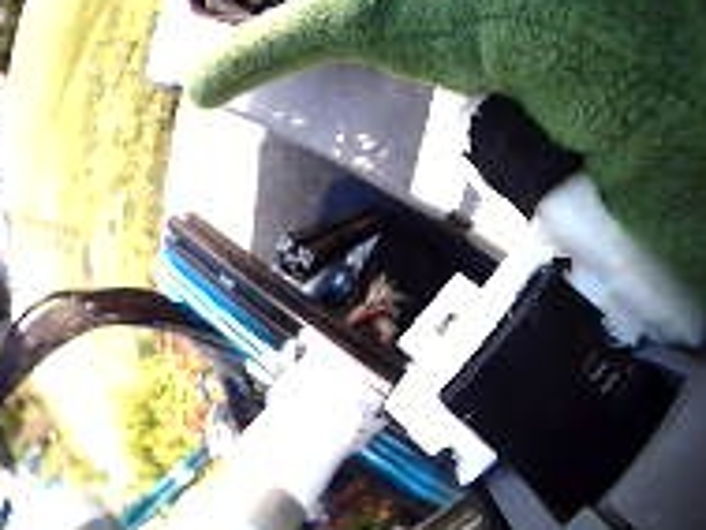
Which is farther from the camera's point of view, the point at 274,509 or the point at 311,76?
the point at 311,76

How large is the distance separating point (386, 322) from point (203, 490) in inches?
14.74

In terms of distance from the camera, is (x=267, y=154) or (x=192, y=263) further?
(x=267, y=154)

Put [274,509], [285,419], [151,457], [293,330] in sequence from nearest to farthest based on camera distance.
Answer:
[274,509] → [285,419] → [293,330] → [151,457]

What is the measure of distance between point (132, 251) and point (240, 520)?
2.217 m

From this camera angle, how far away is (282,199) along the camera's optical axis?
109.5 cm

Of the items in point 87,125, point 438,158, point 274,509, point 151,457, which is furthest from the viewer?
point 87,125

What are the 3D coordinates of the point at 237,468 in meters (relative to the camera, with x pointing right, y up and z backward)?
(-0.096, -0.174, -0.196)

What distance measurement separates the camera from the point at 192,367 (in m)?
1.811

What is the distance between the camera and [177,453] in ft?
4.311

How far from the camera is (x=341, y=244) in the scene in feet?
1.235

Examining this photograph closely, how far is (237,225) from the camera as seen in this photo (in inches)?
48.88

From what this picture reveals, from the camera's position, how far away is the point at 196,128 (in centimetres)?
116.2

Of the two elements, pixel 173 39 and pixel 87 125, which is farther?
pixel 87 125

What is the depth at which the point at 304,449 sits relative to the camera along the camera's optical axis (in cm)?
22.6

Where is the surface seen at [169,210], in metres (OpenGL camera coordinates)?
(-1.040, 0.319, -1.419)

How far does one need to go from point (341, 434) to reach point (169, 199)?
5.314 feet

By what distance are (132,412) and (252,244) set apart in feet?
4.739

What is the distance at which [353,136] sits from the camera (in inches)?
15.60

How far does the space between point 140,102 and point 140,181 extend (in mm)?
485

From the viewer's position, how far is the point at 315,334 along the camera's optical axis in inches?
11.22

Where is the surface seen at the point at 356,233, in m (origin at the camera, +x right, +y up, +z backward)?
(0.006, 0.047, -0.415)

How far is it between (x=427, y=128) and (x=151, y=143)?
5.340 ft
